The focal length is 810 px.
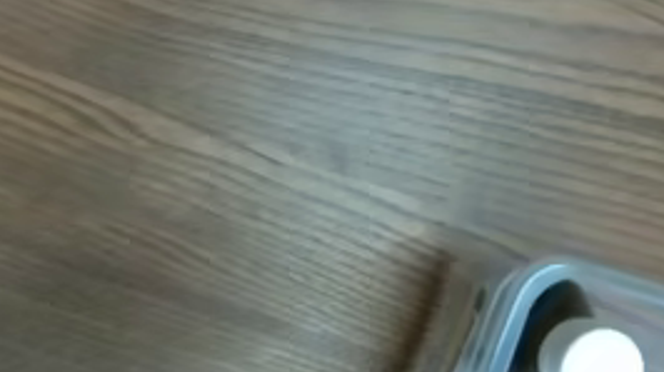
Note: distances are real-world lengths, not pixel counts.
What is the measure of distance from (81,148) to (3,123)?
3.5 centimetres

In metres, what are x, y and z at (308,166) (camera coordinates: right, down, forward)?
(-0.011, -0.009, 0.371)

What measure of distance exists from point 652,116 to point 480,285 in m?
0.118

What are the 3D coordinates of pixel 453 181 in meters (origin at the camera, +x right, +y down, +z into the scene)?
(0.056, -0.002, 0.384)

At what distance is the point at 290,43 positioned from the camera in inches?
14.48

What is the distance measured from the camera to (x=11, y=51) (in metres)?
0.347

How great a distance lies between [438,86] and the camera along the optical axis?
38.1 centimetres

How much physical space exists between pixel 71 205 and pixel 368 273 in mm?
138

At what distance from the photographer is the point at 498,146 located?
1.270 feet

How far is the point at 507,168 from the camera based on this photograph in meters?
0.388

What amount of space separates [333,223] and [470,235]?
0.217ft

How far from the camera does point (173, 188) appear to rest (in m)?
0.361

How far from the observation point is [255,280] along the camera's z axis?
0.369 metres

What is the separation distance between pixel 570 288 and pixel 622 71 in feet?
0.469

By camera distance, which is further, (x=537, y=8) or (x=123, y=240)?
(x=537, y=8)

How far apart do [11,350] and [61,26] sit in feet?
0.475

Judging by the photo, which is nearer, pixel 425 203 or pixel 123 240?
pixel 123 240

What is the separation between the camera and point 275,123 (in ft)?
1.208

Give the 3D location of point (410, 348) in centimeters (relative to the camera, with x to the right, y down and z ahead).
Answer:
(3.7, 7.6, 38.3)

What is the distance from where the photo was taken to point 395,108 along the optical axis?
0.378 metres
